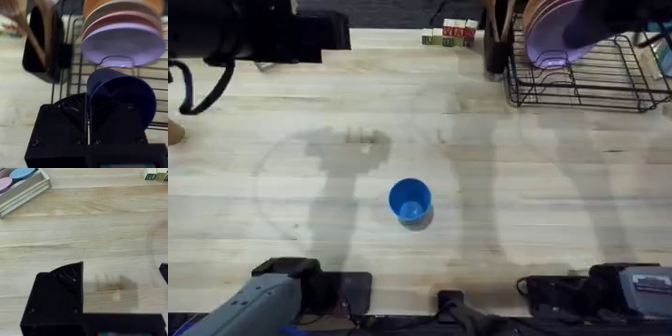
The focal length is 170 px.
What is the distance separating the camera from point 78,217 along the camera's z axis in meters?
0.52

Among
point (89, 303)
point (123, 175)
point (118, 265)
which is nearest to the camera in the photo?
point (89, 303)

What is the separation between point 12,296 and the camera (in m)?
0.45

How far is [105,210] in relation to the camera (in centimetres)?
52.5

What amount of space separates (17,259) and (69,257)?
14.6 cm

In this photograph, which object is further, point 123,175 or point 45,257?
point 123,175

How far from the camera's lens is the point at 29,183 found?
51.4 cm

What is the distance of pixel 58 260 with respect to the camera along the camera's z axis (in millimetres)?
480

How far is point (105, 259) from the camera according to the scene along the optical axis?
0.48 metres

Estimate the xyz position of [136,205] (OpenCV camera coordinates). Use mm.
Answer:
(162, -145, 531)

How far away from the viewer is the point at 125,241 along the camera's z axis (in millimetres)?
497

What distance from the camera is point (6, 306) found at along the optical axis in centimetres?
44.4

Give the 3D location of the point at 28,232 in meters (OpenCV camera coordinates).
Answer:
(-0.165, -0.057, 0.503)

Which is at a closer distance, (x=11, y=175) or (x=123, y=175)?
(x=11, y=175)

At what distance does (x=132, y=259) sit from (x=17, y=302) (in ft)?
1.09

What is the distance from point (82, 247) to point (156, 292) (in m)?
0.24

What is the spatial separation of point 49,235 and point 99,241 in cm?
14.8

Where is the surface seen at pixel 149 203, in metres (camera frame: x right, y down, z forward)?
(0.205, -0.153, 0.534)

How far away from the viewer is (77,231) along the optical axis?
19.91 inches

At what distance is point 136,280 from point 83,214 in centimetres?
24.8

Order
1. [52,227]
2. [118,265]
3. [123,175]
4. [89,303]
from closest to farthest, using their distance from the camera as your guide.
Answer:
[89,303]
[118,265]
[52,227]
[123,175]

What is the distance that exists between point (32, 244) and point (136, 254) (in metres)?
0.30

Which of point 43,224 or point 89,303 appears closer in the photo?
point 89,303
